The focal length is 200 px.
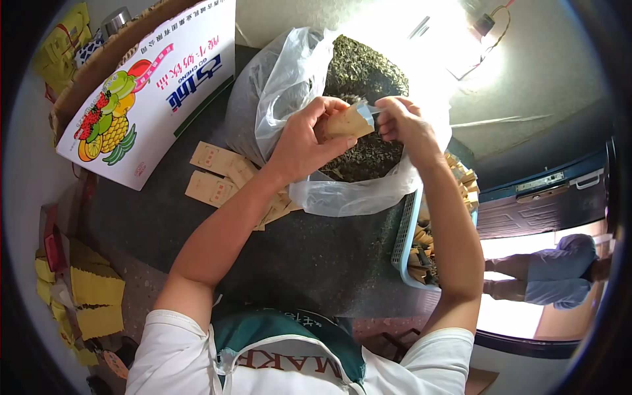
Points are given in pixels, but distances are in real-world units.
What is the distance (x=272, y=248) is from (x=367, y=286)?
22.1 cm

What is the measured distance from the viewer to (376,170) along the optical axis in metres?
0.324

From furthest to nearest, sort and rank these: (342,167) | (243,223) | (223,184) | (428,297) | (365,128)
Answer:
(428,297) → (223,184) → (342,167) → (243,223) → (365,128)

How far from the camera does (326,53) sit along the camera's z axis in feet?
0.857

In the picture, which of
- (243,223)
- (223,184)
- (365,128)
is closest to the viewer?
(365,128)

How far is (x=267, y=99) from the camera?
0.266 m

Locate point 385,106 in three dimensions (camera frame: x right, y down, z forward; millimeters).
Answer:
(114, -131, 285)

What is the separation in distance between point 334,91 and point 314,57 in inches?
3.71

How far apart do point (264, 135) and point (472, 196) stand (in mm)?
520

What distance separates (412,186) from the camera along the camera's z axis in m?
0.302

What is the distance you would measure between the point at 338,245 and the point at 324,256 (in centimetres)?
3.7

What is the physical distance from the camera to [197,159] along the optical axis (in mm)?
352

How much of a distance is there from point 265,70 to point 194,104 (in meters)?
0.172

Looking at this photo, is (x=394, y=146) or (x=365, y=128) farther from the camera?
(x=394, y=146)

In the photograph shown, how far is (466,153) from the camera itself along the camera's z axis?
0.594 metres

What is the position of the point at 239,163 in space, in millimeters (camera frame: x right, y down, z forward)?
(-137, -47, 359)

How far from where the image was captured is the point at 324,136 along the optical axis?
282mm

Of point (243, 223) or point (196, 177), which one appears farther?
point (196, 177)

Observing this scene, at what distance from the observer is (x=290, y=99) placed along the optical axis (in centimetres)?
28.1

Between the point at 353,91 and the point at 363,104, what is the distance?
0.406ft

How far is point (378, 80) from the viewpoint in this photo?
321mm

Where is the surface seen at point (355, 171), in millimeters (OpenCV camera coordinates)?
(68, -28, 317)

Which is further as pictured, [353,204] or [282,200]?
[282,200]
